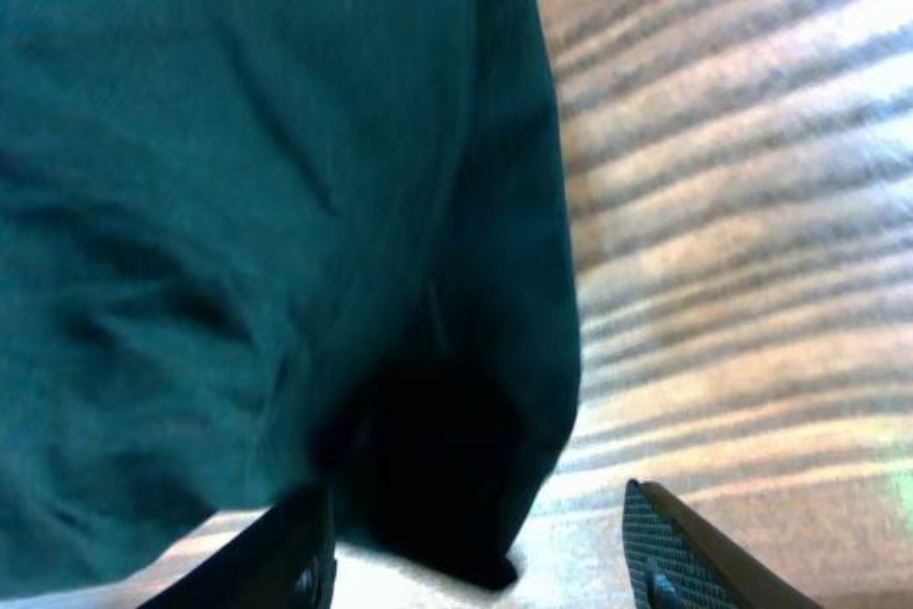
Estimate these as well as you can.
Operator: Operator question: is the cloth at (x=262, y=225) to the gripper's left in this view? (yes/no)
Robot: Yes.
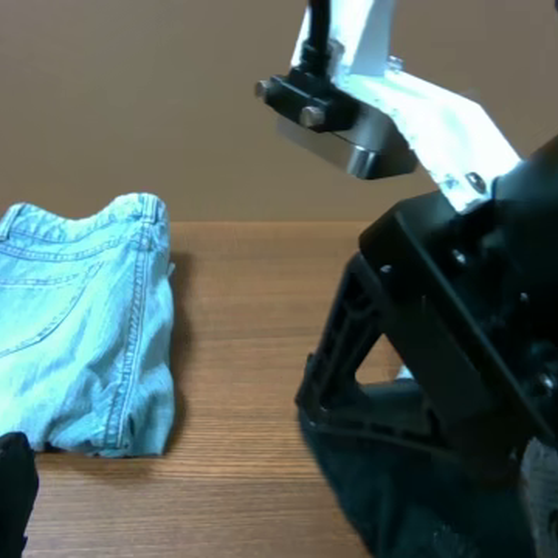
Operator: Operator question: is the cloth at (x=22, y=349) to the gripper's left in this view? (yes/no)
Robot: Yes.
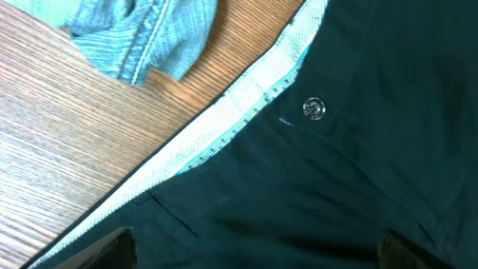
Operator: Operator question: is the small snap button at (x=314, y=109) to the gripper's left in this view? (yes/no)
Robot: No.
